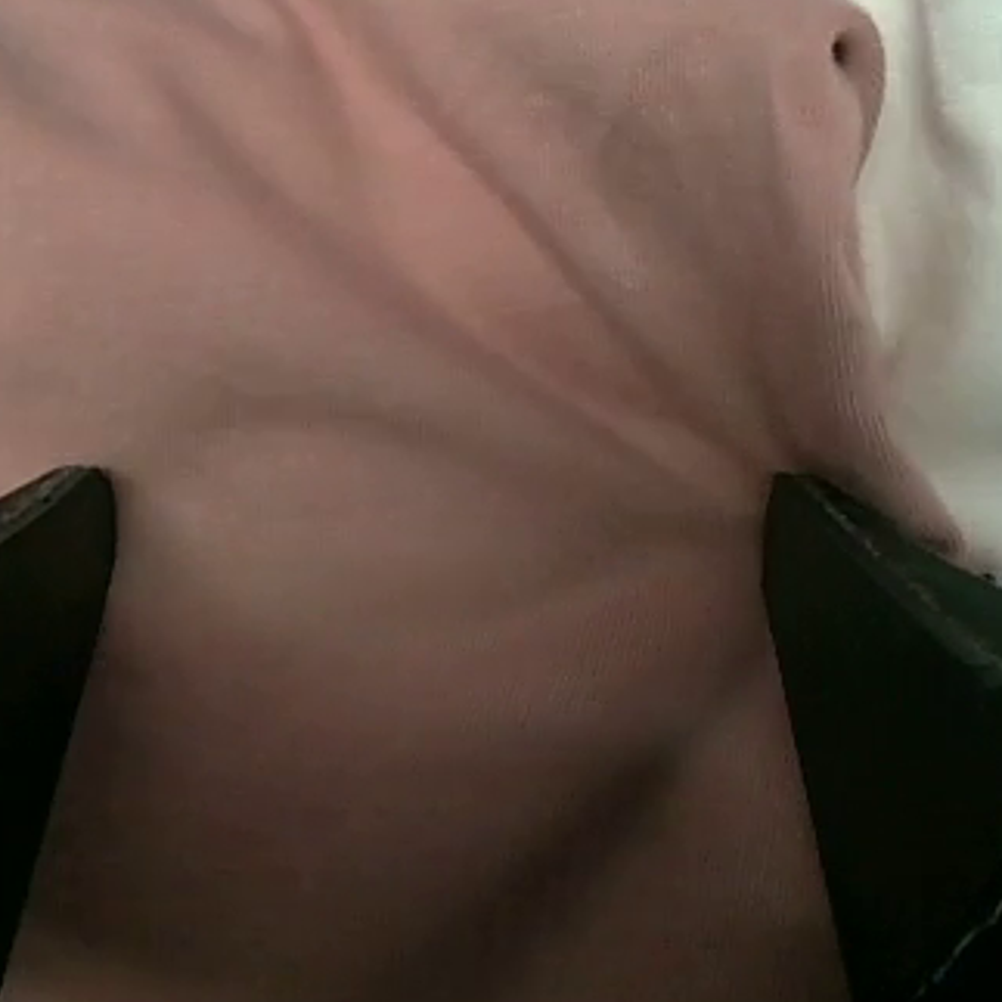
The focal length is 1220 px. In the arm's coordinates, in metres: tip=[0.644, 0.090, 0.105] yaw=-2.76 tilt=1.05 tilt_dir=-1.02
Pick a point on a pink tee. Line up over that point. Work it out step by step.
Pink tee: pixel (286, 296)
Where the gripper would land: (432, 502)
Offset right in the image ≈ -0.017 m
Offset up in the image ≈ 0.025 m
Image right, in the arm's axes = (cos(yaw), sin(yaw)) = (cos(-2.76), sin(-2.76)) = (-0.928, -0.372)
Image up, in the arm's axes = (-sin(yaw), cos(yaw)) = (0.372, -0.928)
Move = offset right * image right + offset up * image up = -0.017 * (-0.928, -0.372) + 0.025 * (0.372, -0.928) = (0.025, -0.017) m
Target = tip + move = (0.644, 0.090) + (0.025, -0.017) = (0.669, 0.073) m
Length of the move = sqrt(0.025^2 + (-0.017)^2) = 0.030 m
Lined up before the move (within 0.02 m)? 0.030 >= 0.02, so no
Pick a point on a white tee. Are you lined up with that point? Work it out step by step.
White tee: pixel (997, 76)
Where the gripper would land: (432, 502)
Offset right in the image ≈ 0.066 m
Offset up in the image ≈ 0.044 m
Image right, in the arm's axes = (cos(yaw), sin(yaw)) = (cos(-2.76), sin(-2.76)) = (-0.928, -0.372)
Image up, in the arm's axes = (-sin(yaw), cos(yaw)) = (0.372, -0.928)
Move = offset right * image right + offset up * image up = 0.066 * (-0.928, -0.372) + 0.044 * (0.372, -0.928) = (-0.045, -0.065) m
Target = tip + move = (0.644, 0.090) + (-0.045, -0.065) = (0.599, 0.025) m
Length of the move = sqrt((-0.045)^2 + (-0.065)^2) = 0.079 m
Lined up (within 0.02 m)? 0.079 >= 0.02, so no
